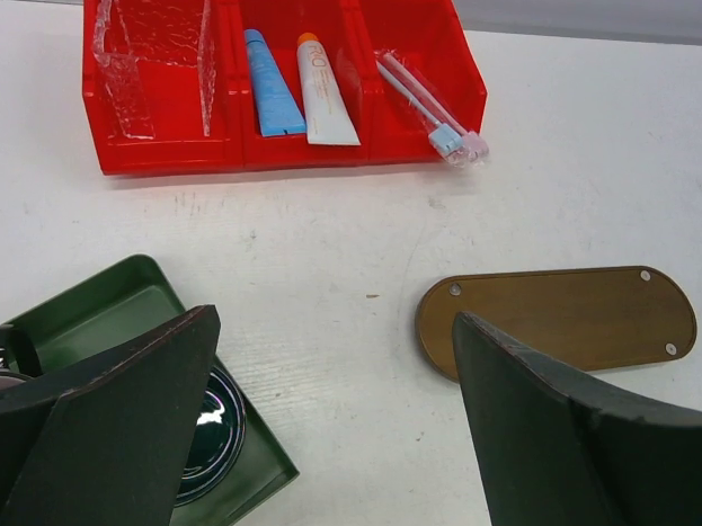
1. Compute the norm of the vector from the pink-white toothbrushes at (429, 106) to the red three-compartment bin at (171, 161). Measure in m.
about 0.261 m
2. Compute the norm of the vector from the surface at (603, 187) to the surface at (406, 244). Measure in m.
about 0.277 m
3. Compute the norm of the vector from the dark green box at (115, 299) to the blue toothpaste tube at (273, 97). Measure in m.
about 0.230 m
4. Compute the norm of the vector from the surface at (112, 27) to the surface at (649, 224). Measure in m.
about 0.604 m
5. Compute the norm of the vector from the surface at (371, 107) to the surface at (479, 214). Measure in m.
about 0.165 m
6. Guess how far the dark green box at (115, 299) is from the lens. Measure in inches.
about 14.1 in
